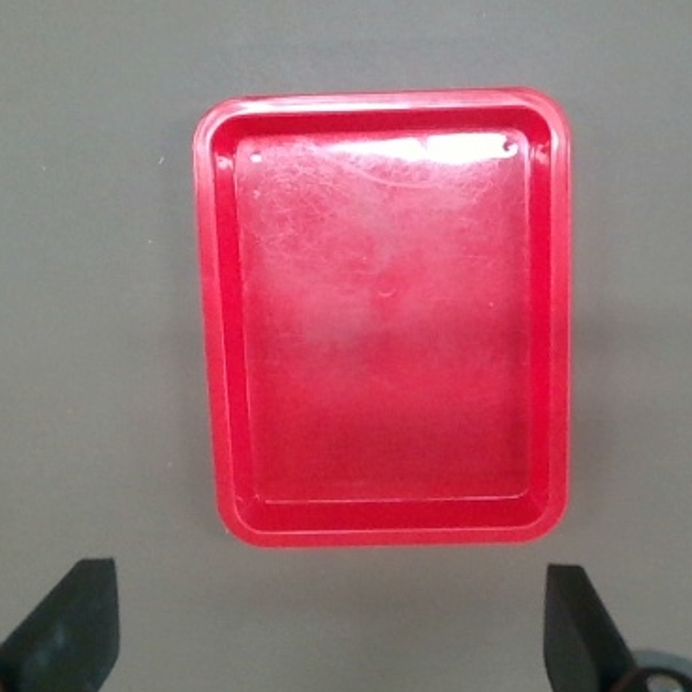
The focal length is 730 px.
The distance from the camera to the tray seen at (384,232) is 54.3 cm.
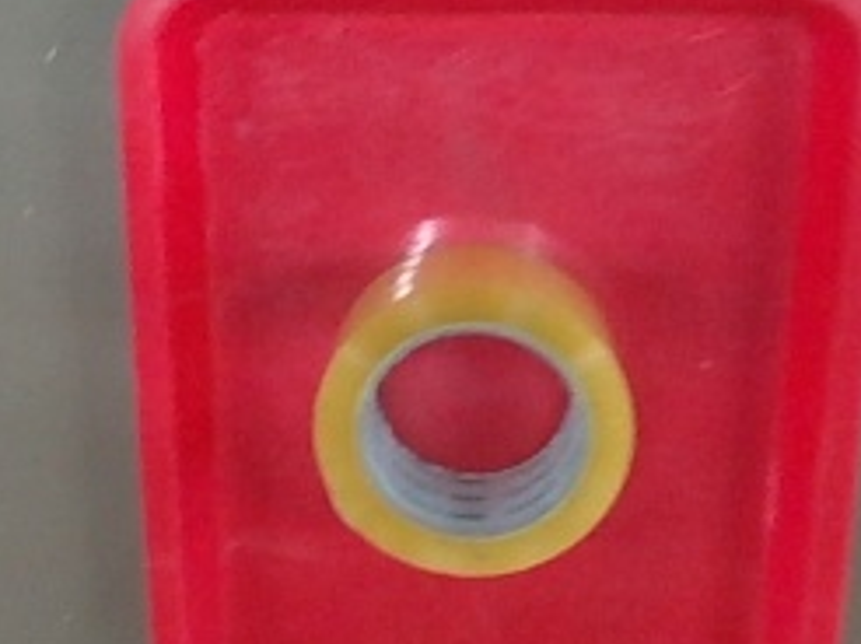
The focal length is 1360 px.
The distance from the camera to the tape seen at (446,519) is 49.6 cm.
